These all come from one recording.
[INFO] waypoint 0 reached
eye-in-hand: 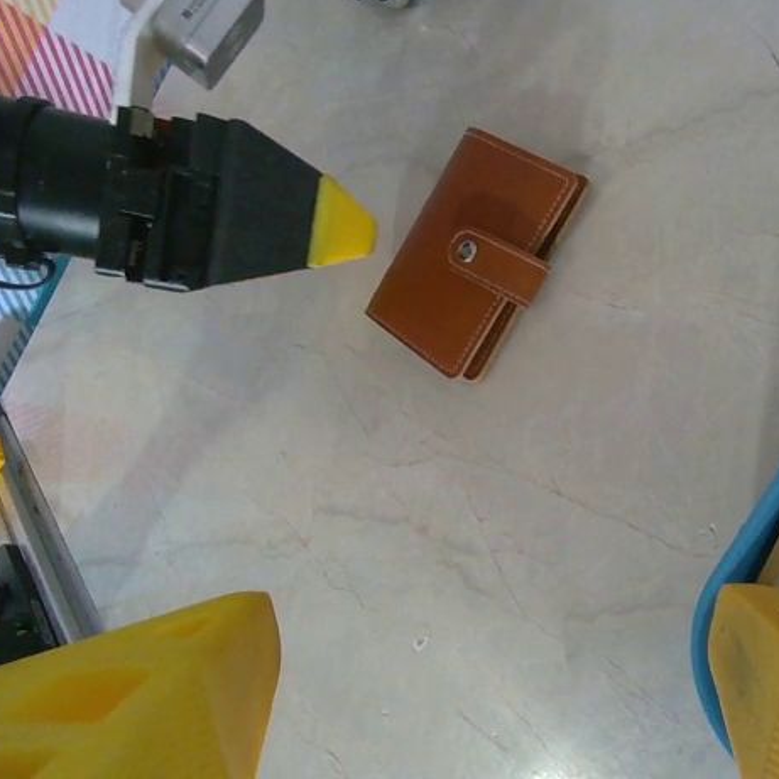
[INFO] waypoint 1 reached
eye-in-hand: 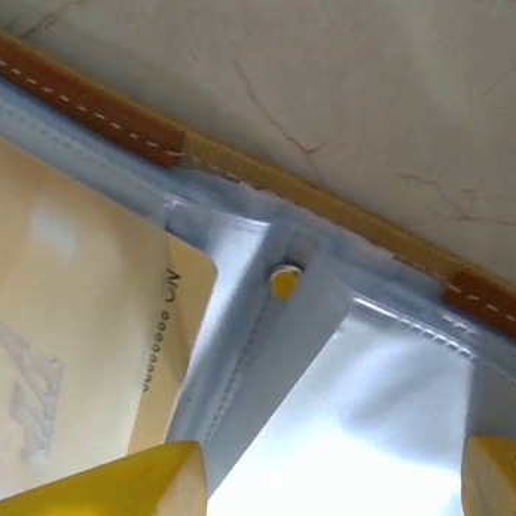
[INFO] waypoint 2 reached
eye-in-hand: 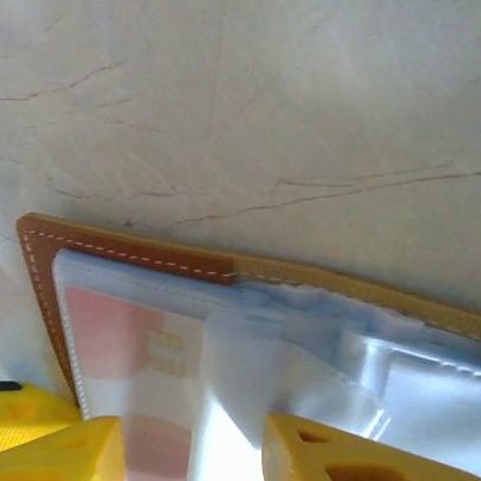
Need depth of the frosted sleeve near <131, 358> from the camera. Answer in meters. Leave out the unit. 0.107
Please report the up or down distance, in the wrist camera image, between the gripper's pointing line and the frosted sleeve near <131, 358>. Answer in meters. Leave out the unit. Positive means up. 0.006
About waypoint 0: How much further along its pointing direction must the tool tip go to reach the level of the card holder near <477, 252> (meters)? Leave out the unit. 0.220
